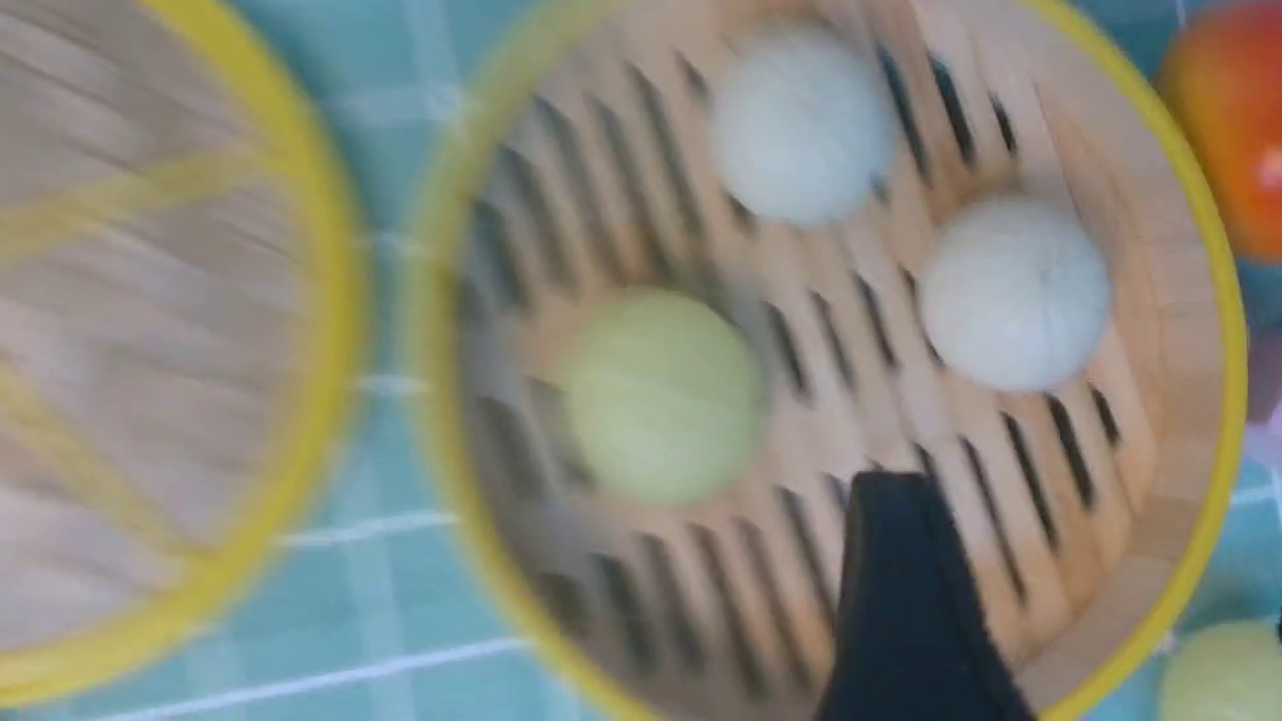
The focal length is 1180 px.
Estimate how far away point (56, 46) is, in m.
0.304
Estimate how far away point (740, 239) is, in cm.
33.8
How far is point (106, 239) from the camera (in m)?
0.309
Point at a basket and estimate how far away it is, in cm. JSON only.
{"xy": [672, 601], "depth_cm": 32.4}
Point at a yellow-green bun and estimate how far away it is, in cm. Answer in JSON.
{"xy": [660, 377], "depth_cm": 29.9}
